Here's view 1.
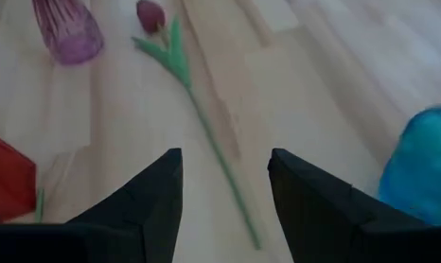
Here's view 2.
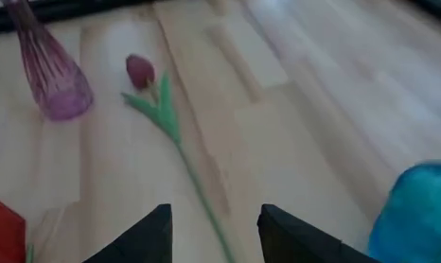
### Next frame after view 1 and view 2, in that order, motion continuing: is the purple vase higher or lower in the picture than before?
lower

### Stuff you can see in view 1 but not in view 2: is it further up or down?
down

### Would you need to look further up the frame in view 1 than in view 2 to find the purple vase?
yes

